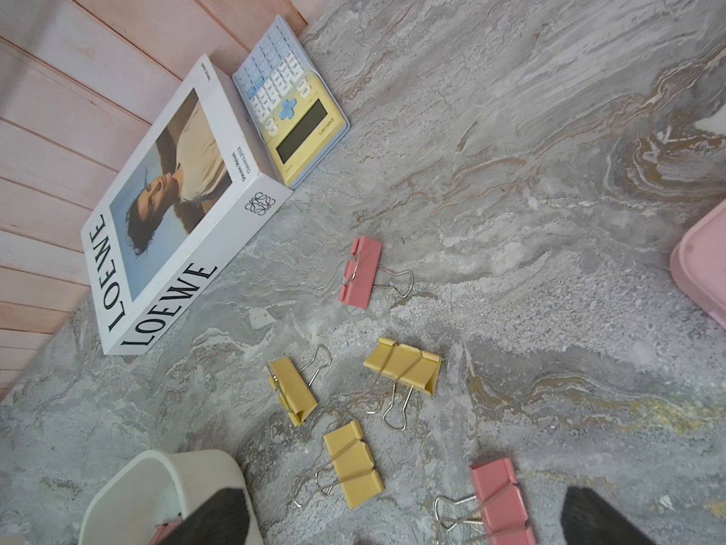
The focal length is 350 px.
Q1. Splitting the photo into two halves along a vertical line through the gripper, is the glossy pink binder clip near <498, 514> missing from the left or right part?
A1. left

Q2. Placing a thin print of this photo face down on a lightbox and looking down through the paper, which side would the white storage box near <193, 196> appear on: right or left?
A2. right

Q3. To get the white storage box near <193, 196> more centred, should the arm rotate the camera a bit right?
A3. no

